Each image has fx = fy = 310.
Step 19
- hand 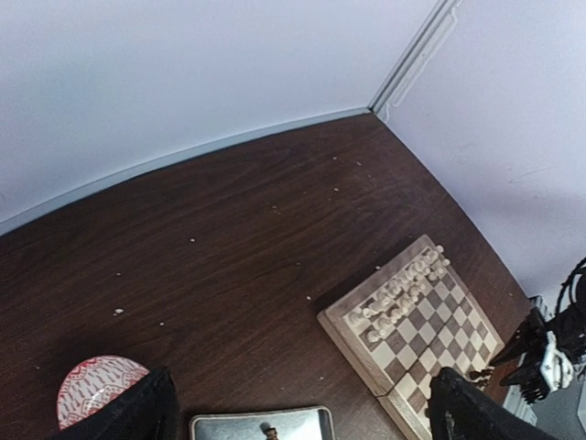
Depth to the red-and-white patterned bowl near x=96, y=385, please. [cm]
Around 24.5 cm
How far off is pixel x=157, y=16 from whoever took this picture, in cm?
Around 26.5 cm
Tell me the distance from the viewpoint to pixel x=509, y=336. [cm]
Around 54.4 cm
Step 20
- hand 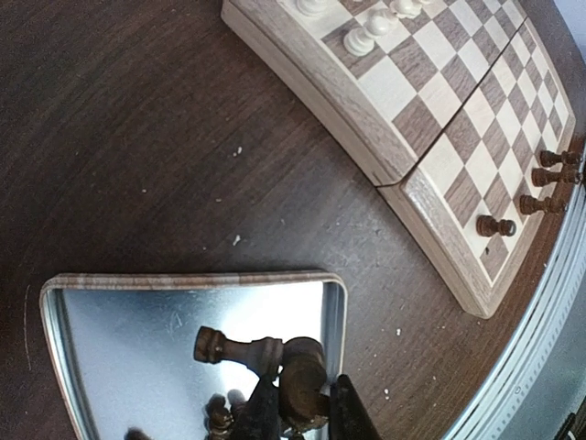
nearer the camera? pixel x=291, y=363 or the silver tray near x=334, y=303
Pixel x=291, y=363
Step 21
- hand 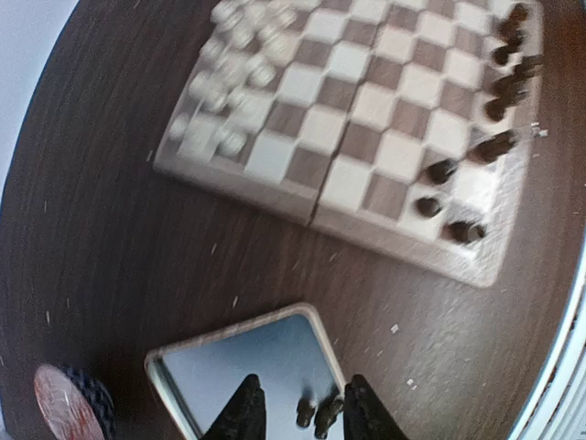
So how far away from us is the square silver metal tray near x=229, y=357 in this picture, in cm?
Around 24.5 cm
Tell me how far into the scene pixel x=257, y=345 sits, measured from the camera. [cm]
Around 24.2 cm
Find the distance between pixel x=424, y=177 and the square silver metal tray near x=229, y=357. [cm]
Around 21.3 cm
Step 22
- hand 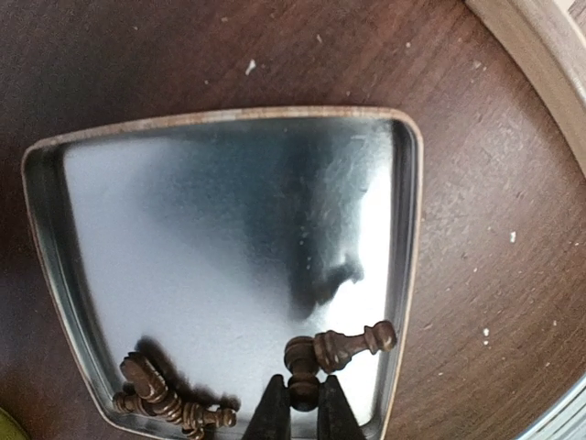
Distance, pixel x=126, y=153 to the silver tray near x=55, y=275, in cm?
Around 7.4 cm
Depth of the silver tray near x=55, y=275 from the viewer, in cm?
Around 11.9 cm
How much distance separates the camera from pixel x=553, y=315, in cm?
Around 12.8 cm
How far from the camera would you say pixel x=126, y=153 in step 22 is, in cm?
Around 11.0 cm
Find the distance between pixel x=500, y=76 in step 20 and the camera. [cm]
Around 19.7 cm
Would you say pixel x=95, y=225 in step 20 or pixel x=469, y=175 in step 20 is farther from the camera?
Pixel x=469, y=175 in step 20
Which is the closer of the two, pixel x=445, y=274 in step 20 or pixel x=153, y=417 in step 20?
Pixel x=153, y=417 in step 20
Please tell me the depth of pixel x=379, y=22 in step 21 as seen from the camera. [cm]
Around 20.8 cm
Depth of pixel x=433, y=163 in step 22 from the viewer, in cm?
Around 11.0 cm
